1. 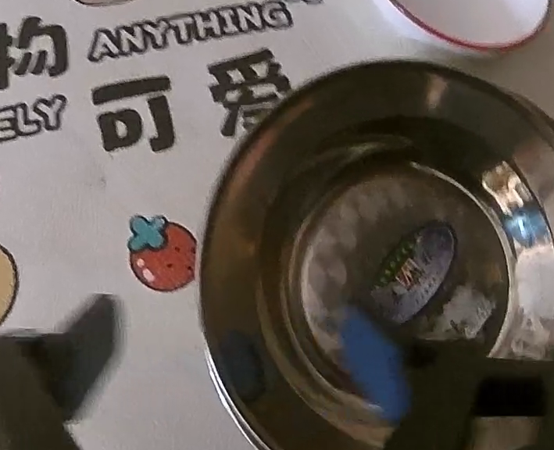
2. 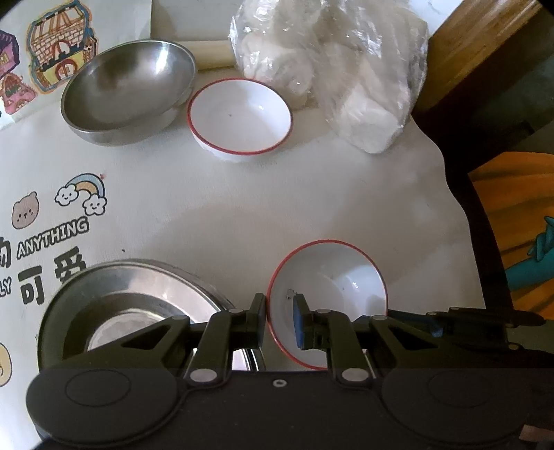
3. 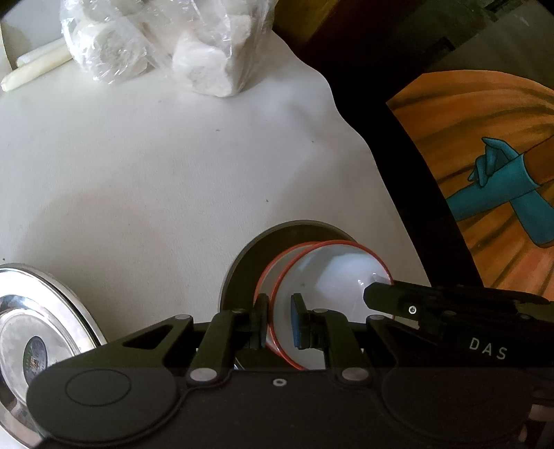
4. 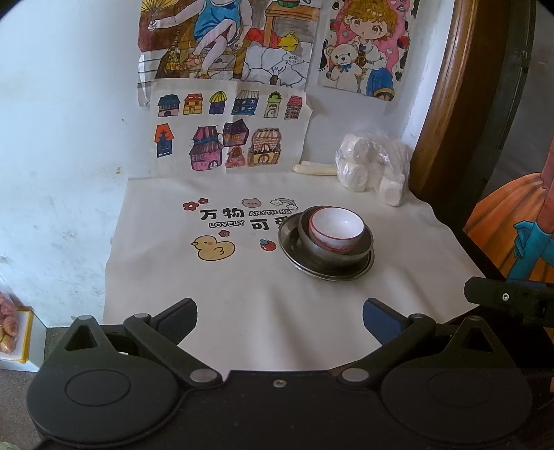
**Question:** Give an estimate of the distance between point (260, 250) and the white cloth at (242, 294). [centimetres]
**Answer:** 9.8 centimeters

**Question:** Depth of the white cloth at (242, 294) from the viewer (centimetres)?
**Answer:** 36.5 centimeters

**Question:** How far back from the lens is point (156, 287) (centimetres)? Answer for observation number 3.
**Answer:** 17.9 centimeters

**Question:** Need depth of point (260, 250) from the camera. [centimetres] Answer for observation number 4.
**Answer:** 44.0 centimeters

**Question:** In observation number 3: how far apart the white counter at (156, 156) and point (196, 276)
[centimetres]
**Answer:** 10.9 centimeters

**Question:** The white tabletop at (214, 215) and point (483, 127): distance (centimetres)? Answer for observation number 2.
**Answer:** 55.3 centimeters

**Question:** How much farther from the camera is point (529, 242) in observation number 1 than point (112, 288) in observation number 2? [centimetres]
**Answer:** 5.8 centimeters

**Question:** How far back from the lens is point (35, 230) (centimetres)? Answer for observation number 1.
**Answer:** 21.3 centimeters

